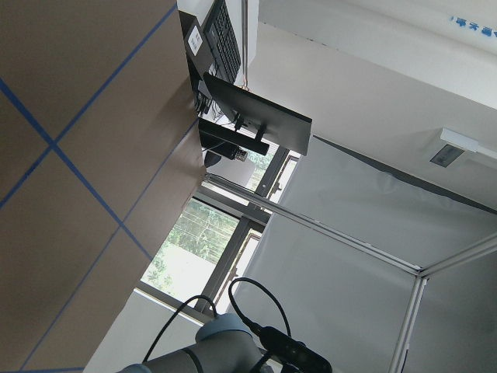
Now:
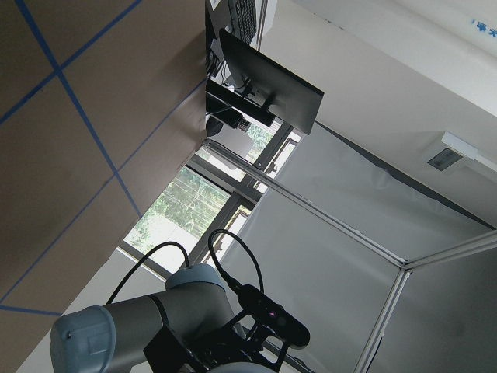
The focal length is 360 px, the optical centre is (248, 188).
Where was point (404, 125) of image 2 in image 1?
[400, 128]
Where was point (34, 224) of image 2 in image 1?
[48, 288]
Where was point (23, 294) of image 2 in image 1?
[46, 356]
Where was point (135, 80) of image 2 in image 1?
[128, 136]
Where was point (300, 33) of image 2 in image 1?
[285, 54]
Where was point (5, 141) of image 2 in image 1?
[10, 218]
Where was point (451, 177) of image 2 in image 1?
[456, 172]
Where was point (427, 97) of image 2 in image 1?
[419, 98]
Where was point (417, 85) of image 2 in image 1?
[407, 88]
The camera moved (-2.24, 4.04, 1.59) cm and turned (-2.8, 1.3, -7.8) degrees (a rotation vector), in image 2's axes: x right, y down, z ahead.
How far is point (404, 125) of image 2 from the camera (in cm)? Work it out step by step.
Match in image 1: (400, 128)
Lens distortion: small
Corrected for the turn = (400, 128) rotated by (2.8, -1.3, 7.8) degrees = (400, 131)
Shift in y = 131 - 125 = 6 px, too small to triangulate
Depth by eye ≈ 252.4 cm
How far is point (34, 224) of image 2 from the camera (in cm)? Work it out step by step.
Match in image 1: (48, 288)
Lens distortion: small
Corrected for the turn = (48, 288) rotated by (2.8, -1.3, 7.8) degrees = (29, 242)
Shift in y = 242 - 224 = 18 px
Pixels from centre = 242 - 188 = 54 px
Depth = (focal length * move down - pixels from centre * move ahead) / shift = (360 * 4.04 - 54 * 1.59) / 18 = (1454.4 - 85.86) / 18 = 1368.54 / 18 = 76.0 cm
